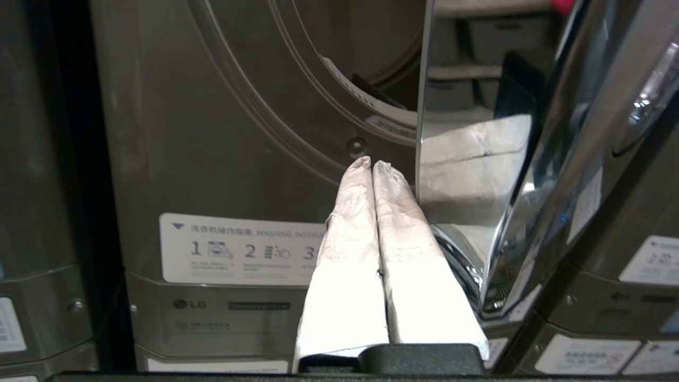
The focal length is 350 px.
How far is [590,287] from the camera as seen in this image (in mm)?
608

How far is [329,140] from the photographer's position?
37.8 cm

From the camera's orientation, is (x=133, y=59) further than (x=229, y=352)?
No

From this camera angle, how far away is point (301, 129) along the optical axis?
0.362 meters

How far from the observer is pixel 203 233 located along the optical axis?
37.7 centimetres

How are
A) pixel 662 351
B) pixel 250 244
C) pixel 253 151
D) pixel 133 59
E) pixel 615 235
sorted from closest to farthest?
pixel 133 59 < pixel 253 151 < pixel 250 244 < pixel 615 235 < pixel 662 351

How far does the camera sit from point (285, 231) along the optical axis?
1.297ft

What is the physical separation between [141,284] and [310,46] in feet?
1.085

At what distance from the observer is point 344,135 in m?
0.384

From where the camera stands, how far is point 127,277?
41.3 cm

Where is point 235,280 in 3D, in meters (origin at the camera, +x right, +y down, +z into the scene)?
(-0.125, 0.104, 0.415)

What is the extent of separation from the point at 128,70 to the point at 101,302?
0.323 metres

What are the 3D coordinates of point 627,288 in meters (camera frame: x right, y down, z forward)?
(0.502, 0.166, 0.601)

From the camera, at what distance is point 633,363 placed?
724 mm

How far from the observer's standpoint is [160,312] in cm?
42.1

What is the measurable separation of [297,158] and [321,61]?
0.329 ft

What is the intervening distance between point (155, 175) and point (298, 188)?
0.141 meters

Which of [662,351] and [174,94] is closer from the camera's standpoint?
[174,94]

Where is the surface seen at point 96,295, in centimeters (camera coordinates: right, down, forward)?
(-31.2, 13.0, 44.1)

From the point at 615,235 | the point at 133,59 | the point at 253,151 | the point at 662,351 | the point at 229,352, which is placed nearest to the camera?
the point at 133,59

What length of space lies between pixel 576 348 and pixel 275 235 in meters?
0.657

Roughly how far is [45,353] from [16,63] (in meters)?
0.343

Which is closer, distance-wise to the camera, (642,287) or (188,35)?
(188,35)
